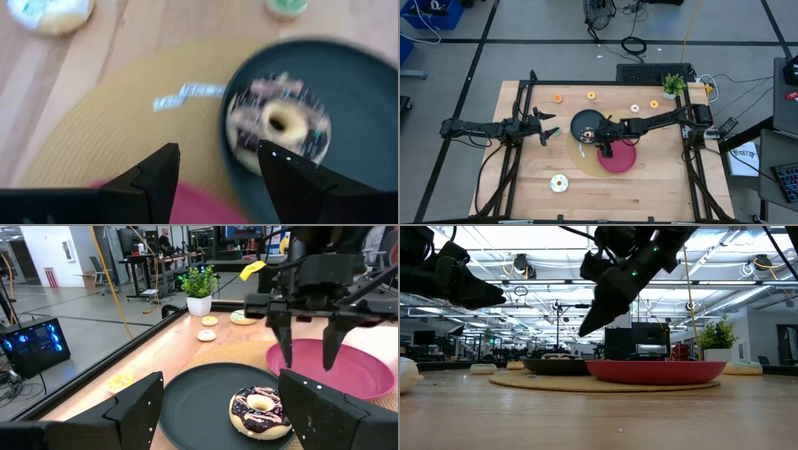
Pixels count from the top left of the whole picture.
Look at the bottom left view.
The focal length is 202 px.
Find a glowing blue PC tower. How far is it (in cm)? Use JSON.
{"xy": [34, 344], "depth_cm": 211.2}
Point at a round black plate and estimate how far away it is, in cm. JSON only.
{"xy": [199, 406], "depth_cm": 30.3}
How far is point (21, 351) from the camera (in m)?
2.03
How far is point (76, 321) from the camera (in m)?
3.61
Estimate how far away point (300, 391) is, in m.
0.08
